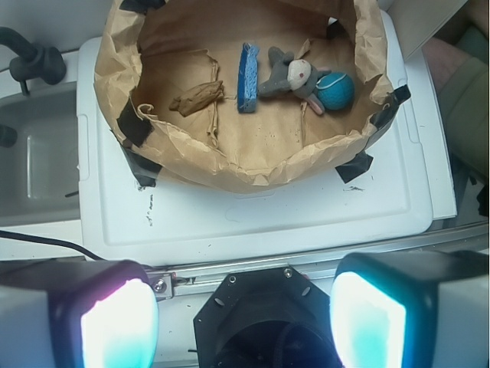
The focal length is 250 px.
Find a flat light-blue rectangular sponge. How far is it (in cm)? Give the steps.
Location: (248, 67)
Opposite edges: (246, 112), (249, 43)
Size in the image = √((249 − 246)² + (112 − 43)²) = 69 px
True size ≈ 7.8 cm
Distance = focal length × true size / size in the image = 250 × 7.8 / 69 = 28.3 cm
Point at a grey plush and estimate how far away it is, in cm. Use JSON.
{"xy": [289, 77], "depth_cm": 26.7}
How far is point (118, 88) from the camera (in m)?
0.191
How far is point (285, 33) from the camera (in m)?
0.305
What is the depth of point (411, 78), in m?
0.305
